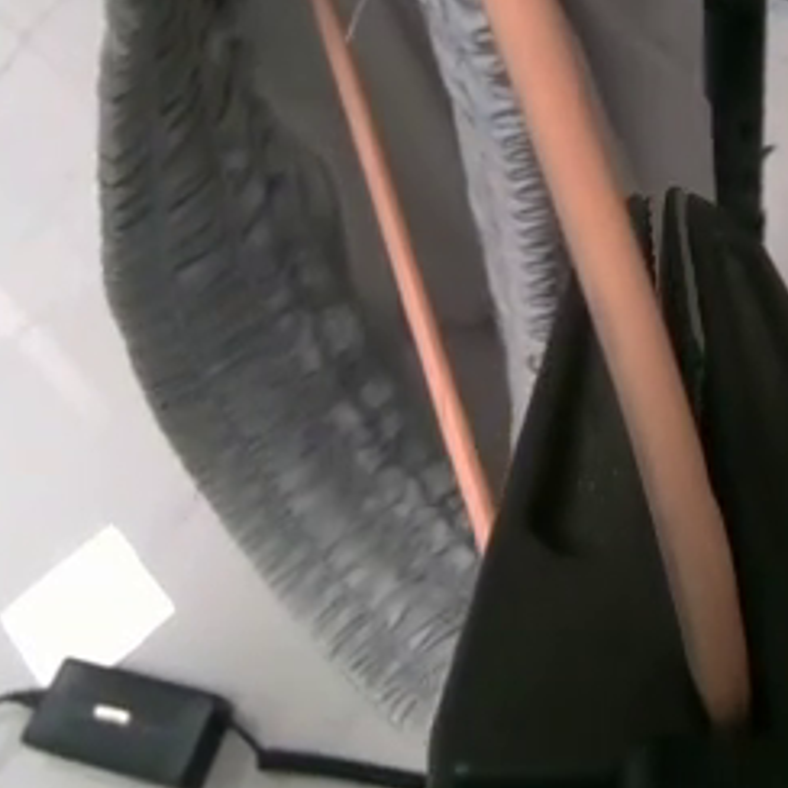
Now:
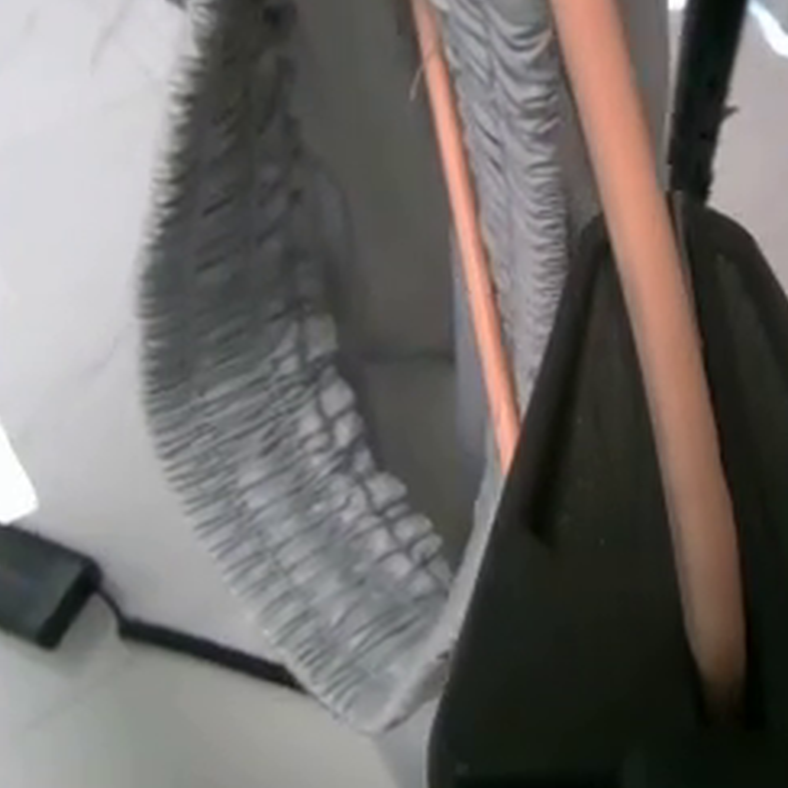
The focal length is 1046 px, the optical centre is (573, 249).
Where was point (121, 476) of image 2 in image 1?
[234, 603]
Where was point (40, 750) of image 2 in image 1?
out of view
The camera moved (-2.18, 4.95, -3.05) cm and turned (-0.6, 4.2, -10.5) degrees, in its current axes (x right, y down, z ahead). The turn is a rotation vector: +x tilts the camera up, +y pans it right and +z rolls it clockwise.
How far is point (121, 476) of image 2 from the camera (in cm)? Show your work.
Match in image 1: (234, 603)
Lens distortion: small
Corrected for the turn = (234, 603) rotated by (0.6, -4.2, 10.5) degrees = (89, 525)
Shift in y = 525 − 476 = 49 px
Pixels from centre = 525 − 249 = 276 px
Depth = (focal length × move down − pixels from centre × move ahead) ÷ shift = (1046 × 4.95 − 276 × (-3.05)) ÷ 49 = (5177.7 − (-841.8)) ÷ 49 = 6019.5 ÷ 49 = 122.8 cm
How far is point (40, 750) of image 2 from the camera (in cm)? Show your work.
Match in image 1: out of view, so can't triangulate
Estimated depth ≈ 104.1 cm
